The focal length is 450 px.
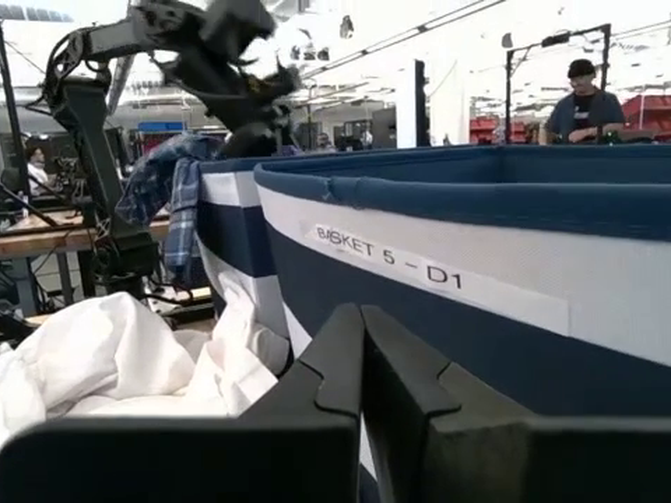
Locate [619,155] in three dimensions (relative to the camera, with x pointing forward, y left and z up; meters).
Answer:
(0.366, -0.224, 0.076)

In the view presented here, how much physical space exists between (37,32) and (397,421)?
506.2 centimetres

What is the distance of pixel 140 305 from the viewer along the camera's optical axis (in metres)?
0.466

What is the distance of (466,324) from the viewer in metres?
0.133

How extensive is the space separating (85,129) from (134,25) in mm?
201

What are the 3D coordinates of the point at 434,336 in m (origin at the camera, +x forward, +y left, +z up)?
(0.149, -0.032, -0.027)

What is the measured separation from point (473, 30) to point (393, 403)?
203.78 inches

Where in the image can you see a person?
(585, 104)

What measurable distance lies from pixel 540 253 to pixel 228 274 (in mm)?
400

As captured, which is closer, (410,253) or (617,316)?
(617,316)

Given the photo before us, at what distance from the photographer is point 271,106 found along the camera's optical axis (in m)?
0.547

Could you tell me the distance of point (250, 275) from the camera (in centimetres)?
41.0

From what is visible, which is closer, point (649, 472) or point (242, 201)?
point (649, 472)

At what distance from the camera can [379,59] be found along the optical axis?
497.1 centimetres

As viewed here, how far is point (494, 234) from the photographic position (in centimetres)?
11.2

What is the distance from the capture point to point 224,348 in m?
0.395

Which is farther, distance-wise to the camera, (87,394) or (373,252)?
(87,394)

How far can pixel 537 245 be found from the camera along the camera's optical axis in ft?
0.339
